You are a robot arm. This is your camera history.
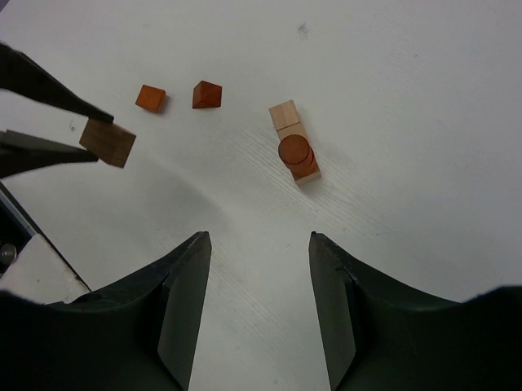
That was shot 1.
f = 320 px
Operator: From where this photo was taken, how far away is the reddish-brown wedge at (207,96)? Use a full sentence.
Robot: The reddish-brown wedge at (207,96) appears at a camera distance of 411 millimetres.
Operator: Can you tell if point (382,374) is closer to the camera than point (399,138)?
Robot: Yes
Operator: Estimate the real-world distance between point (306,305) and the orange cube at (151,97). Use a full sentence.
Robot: As the crow flies, point (306,305) to the orange cube at (151,97) is 325 millimetres.
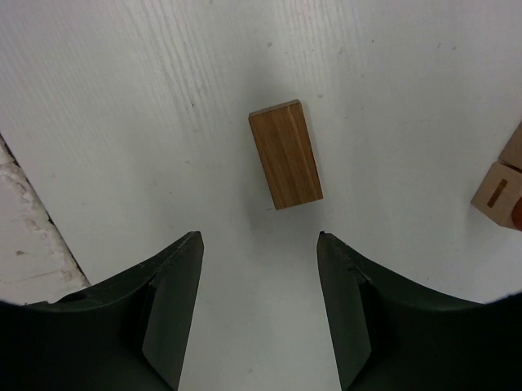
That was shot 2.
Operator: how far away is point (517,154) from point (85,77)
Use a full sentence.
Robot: Point (85,77) and point (517,154) are 250 millimetres apart.
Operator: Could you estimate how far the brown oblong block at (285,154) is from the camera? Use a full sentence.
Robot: Relative to the camera, the brown oblong block at (285,154) sits at a depth of 182 millimetres.
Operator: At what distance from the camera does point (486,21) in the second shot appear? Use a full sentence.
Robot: By my estimate, point (486,21) in the second shot is 164 millimetres from the camera.
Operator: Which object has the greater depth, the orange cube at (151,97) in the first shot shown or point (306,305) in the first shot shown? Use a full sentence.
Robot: Measured from the camera, the farther of the orange cube at (151,97) in the first shot shown and point (306,305) in the first shot shown is the orange cube at (151,97) in the first shot shown.
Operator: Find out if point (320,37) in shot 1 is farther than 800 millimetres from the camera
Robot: No
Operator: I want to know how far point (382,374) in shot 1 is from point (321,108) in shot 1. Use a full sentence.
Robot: Measured point to point, point (382,374) in shot 1 and point (321,108) in shot 1 are 353 millimetres apart.
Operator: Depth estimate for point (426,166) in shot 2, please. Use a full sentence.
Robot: Looking through the camera, point (426,166) in shot 2 is about 197 millimetres away.
